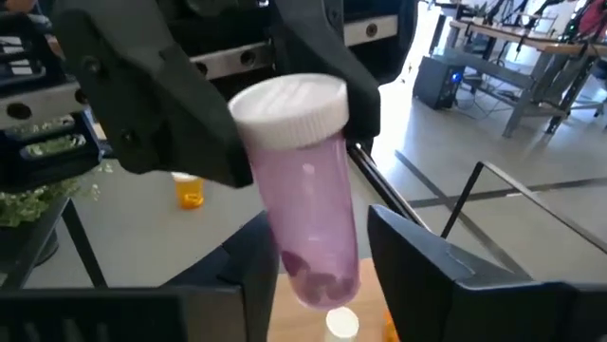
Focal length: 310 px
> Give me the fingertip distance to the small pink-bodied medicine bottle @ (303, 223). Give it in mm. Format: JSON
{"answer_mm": 41}
